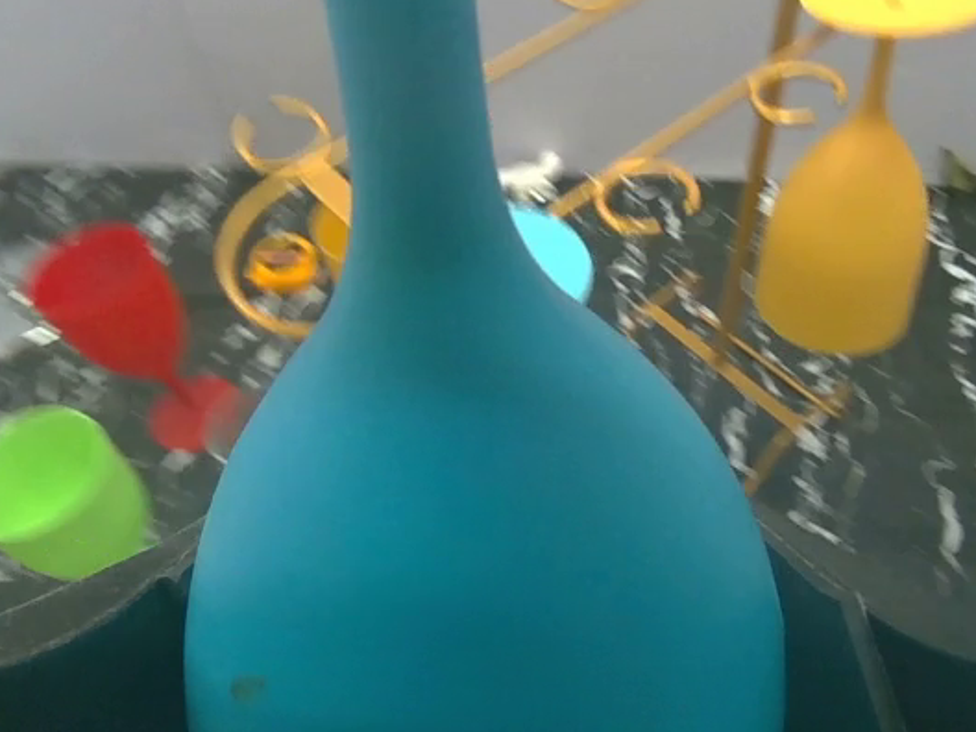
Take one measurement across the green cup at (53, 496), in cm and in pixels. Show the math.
Real span: about 8.1 cm
Edges: (16, 558), (97, 423)
Span in the image = sqrt((97 - 16)^2 + (558 - 423)^2) = 157 px
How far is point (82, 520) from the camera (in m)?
0.424
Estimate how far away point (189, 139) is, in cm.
84.0
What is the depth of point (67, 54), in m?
0.781
